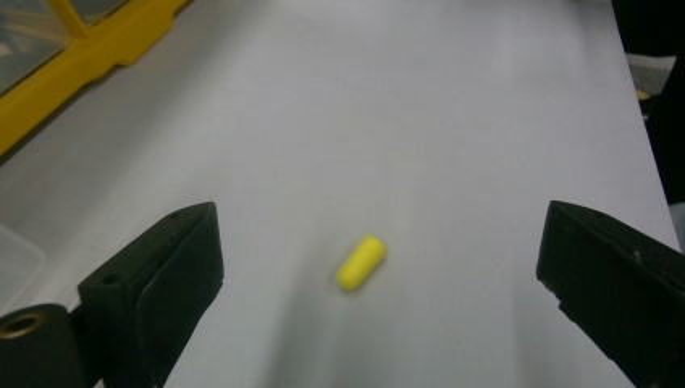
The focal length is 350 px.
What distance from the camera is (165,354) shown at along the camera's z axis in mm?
65

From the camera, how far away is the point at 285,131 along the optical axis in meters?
0.206

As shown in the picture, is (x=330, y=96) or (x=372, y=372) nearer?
(x=372, y=372)

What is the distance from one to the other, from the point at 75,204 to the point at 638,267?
0.713 feet

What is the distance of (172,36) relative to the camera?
0.256 metres

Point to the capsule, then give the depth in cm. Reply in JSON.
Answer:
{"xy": [361, 264], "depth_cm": 14.8}

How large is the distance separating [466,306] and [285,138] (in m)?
0.129

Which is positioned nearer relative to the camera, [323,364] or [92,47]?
[323,364]

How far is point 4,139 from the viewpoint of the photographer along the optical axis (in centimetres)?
17.8

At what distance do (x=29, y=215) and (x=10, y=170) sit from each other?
35 millimetres

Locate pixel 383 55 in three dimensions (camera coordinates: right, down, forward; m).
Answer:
(0.029, -0.099, 0.251)

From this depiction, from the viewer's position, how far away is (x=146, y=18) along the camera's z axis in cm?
23.8

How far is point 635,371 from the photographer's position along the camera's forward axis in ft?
0.222

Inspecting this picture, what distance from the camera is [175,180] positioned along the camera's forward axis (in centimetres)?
18.3

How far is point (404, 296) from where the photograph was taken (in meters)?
0.152

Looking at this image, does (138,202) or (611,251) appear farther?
(138,202)

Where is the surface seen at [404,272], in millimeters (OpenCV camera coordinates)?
(28, 35, 159)

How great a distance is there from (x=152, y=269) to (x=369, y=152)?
0.487 feet
